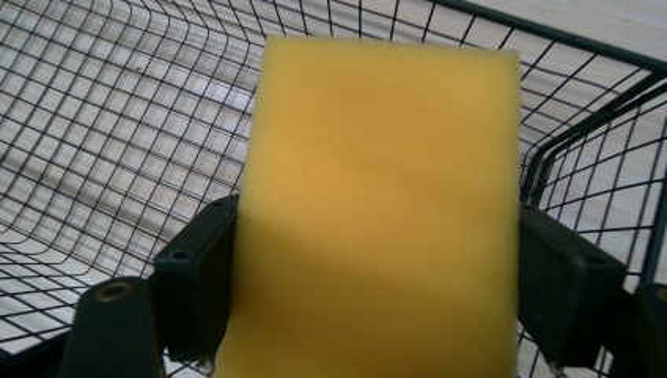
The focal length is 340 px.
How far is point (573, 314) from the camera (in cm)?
6.4
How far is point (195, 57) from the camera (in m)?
0.191
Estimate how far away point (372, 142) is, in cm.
8.3
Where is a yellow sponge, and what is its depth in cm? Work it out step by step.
Pixel: (378, 213)
Edge pixels: (240, 207), (518, 210)
Apparent size = √((518 - 240)² + (210 - 207)²) = 278 px
True size ≈ 6.7 cm
Distance from the camera = focal length × true size / apparent size = 340 × 6.7 / 278 = 8.2 cm
